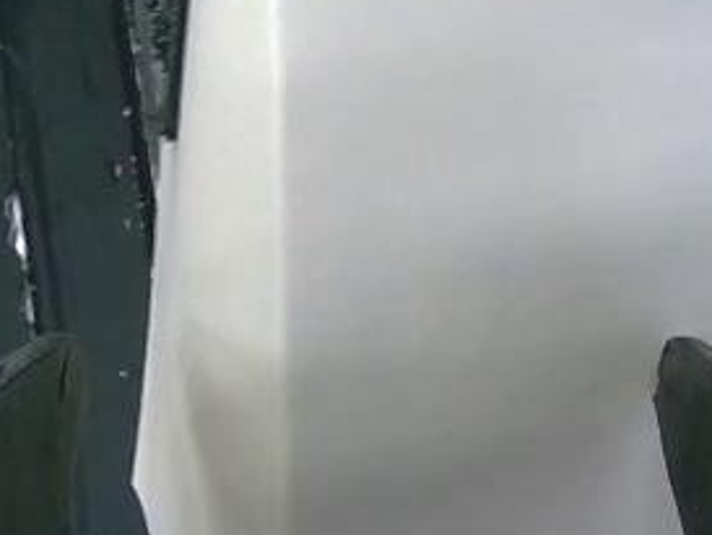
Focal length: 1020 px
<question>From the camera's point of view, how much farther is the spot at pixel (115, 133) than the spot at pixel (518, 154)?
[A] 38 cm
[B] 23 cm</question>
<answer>A</answer>
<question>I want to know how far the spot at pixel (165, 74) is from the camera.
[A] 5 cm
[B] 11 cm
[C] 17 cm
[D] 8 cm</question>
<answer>C</answer>
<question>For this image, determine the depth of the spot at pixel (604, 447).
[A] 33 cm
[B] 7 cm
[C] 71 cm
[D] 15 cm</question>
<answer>D</answer>
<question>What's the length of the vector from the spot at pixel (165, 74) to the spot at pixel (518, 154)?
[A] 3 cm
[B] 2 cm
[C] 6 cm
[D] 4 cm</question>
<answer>C</answer>
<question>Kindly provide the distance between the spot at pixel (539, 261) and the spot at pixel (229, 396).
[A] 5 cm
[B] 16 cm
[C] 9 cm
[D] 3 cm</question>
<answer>A</answer>
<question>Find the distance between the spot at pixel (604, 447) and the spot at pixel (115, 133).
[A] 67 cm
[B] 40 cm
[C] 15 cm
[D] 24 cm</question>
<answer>B</answer>
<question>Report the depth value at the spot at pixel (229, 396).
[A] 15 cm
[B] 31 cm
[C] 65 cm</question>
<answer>A</answer>
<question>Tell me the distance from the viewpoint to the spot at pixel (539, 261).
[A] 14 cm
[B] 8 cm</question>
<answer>A</answer>
